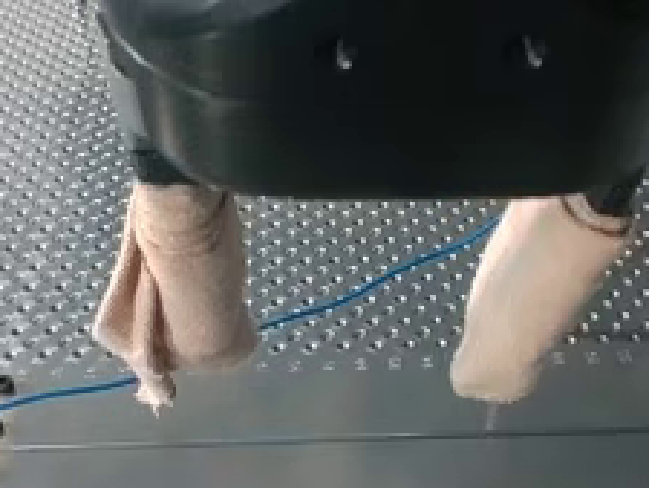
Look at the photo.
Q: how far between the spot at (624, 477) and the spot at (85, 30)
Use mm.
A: 634 millimeters
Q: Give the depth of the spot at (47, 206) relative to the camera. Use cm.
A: 63.1 centimeters
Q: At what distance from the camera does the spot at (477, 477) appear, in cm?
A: 46.0 centimeters
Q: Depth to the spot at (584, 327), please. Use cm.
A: 54.9 centimeters
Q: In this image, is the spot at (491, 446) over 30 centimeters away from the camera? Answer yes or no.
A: yes
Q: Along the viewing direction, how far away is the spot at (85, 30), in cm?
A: 84.4 centimeters
